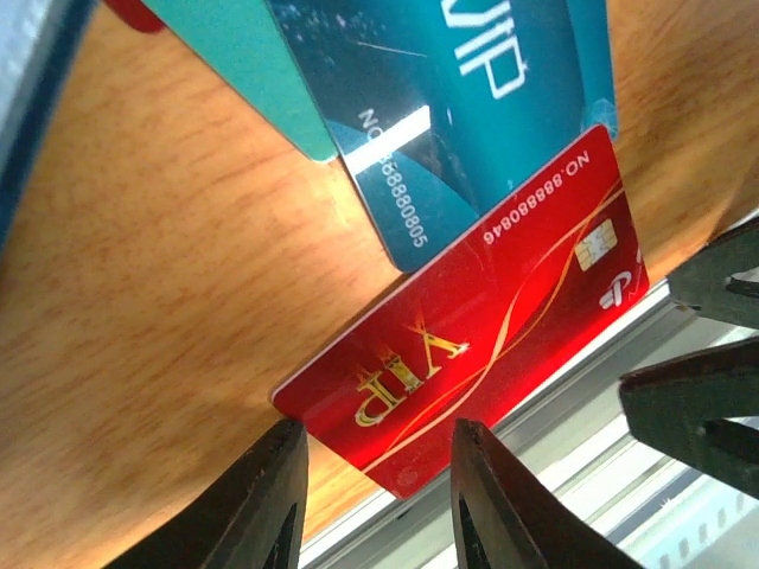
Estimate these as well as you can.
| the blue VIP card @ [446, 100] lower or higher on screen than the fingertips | higher |
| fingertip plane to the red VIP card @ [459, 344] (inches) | 0.6 |
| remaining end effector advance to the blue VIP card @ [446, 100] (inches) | 0.4 |
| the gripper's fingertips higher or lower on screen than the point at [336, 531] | higher |
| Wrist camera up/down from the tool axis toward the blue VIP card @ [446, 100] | up |
